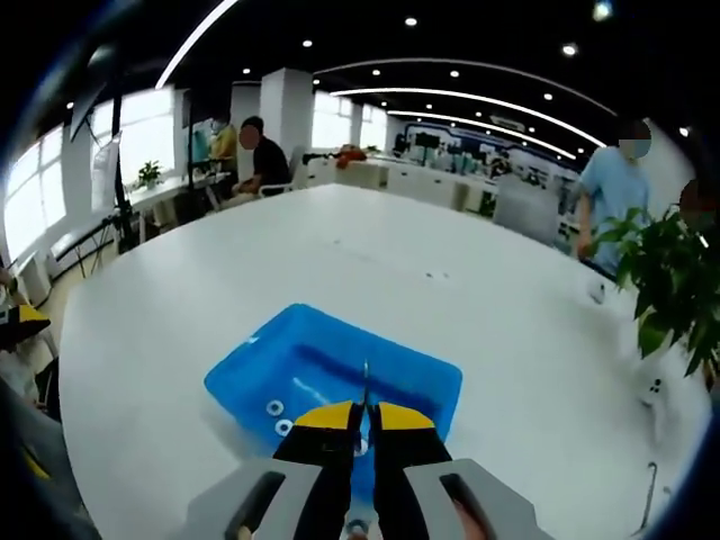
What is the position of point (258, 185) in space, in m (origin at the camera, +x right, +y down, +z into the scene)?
(-0.846, -0.820, 1.658)

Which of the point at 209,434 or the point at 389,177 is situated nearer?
the point at 209,434

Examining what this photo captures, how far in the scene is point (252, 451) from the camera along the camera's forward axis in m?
0.142

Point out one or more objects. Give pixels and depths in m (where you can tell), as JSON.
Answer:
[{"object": "blue container", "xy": [411, 377], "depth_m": 0.193}, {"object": "tweezers", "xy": [366, 386]}]

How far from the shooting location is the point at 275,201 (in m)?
0.747

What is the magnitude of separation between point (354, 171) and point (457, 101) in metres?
3.410

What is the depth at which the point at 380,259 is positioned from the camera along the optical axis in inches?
17.08

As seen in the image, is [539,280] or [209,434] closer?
[209,434]

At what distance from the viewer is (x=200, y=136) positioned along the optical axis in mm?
1097

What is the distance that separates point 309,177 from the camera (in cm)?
315.5

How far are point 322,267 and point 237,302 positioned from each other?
15.2 cm

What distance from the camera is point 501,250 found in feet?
1.810

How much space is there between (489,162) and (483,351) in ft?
18.095

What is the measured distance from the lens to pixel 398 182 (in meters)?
2.497

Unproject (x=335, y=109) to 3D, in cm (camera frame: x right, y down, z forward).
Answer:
(-65.6, -423.8, 450.7)

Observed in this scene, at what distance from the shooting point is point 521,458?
0.457 ft

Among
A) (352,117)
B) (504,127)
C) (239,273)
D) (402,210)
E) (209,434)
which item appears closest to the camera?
(209,434)

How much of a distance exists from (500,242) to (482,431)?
22.99 inches
